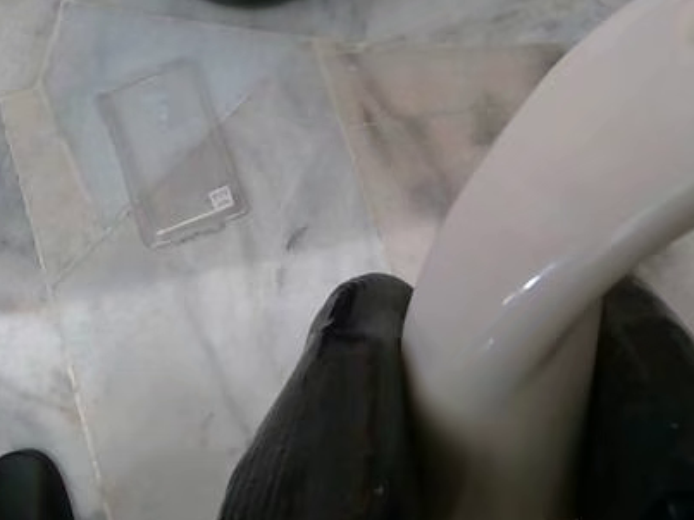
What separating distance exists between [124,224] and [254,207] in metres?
0.13

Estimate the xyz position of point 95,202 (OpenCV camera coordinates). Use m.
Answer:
(-0.252, -0.058, 0.723)

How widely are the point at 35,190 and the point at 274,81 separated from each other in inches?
10.51

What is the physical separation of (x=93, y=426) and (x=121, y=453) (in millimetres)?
38

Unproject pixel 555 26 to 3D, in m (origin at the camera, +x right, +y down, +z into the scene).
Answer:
(0.220, -0.245, 0.725)

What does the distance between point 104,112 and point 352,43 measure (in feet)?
0.87

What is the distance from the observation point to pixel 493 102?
28.16 inches

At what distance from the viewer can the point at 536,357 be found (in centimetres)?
6.0

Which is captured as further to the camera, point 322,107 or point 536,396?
point 322,107

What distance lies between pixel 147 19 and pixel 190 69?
0.07 meters

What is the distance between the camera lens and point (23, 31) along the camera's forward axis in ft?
2.50

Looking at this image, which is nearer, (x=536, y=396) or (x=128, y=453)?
(x=536, y=396)

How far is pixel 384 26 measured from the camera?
0.74 m

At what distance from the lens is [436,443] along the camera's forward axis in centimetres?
6.7

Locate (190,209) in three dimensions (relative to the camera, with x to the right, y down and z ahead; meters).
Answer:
(-0.156, -0.050, 0.715)

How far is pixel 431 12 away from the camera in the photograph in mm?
735

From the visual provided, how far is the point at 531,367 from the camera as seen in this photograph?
0.06 m

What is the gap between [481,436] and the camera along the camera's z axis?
6.5 cm

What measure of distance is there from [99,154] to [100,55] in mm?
107

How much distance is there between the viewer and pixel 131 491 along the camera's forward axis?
673 millimetres
